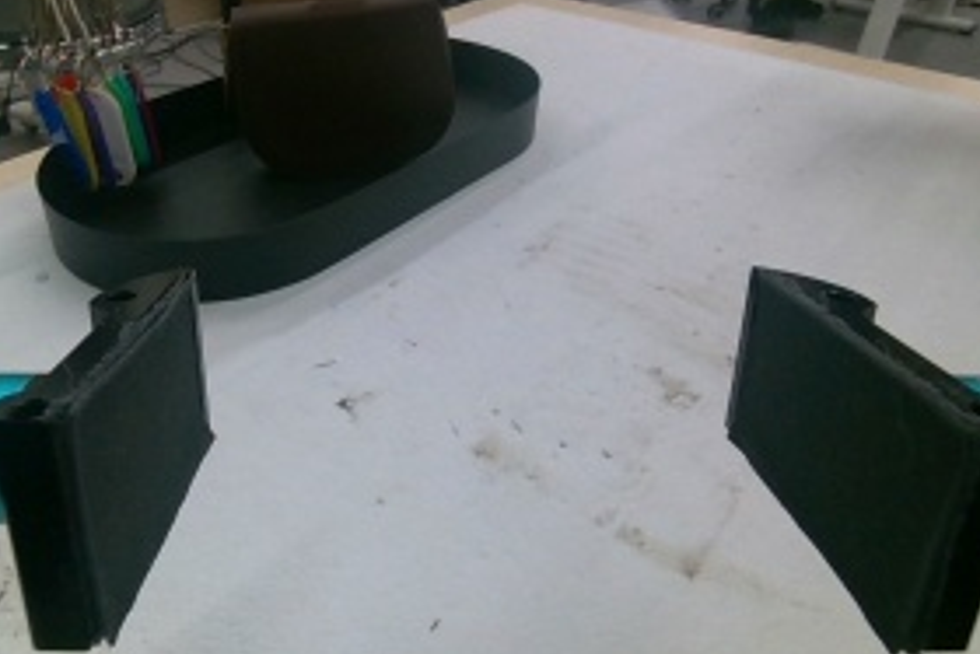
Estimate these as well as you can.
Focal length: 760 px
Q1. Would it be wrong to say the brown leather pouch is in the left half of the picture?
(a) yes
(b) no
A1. b

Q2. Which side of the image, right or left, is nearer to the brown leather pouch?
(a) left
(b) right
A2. a

